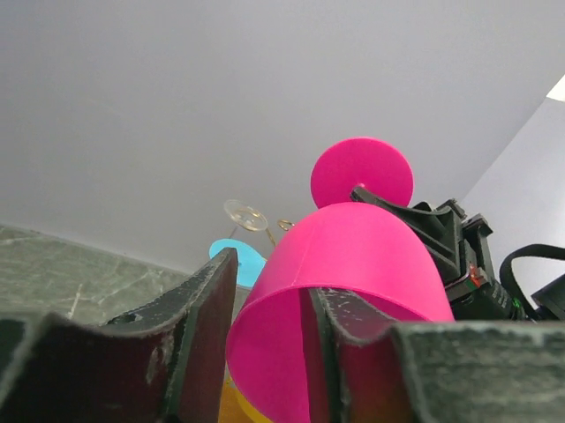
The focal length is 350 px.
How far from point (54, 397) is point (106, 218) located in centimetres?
83.2

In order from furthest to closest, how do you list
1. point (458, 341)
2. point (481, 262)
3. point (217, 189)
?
point (217, 189) > point (481, 262) > point (458, 341)

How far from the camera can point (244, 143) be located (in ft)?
2.55

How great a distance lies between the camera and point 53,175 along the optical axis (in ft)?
2.30

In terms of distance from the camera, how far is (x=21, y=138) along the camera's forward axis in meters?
0.65

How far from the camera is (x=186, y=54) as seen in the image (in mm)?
657

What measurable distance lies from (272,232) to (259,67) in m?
0.41

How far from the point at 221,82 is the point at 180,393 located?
0.71 meters

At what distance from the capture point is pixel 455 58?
0.81m

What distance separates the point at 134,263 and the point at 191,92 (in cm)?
41.8

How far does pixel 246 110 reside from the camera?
29.21 inches

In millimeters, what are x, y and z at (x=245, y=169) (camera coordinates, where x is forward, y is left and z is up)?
(811, 84, 104)

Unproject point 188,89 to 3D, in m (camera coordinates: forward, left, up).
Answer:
(0.690, 0.187, 0.250)

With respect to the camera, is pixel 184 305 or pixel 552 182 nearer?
pixel 184 305

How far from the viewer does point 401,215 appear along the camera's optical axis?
0.790 ft

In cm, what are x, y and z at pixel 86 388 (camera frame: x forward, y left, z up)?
(3.9, 2.2, -2.0)

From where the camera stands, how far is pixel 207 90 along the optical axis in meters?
0.70

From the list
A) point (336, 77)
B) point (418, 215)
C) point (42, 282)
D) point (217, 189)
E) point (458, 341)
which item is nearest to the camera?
point (458, 341)

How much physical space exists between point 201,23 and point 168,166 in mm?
295

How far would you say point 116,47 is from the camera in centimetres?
62.1

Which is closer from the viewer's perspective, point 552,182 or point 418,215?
point 418,215

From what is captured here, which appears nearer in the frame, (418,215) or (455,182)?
(418,215)

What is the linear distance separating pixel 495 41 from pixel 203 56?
0.69 meters
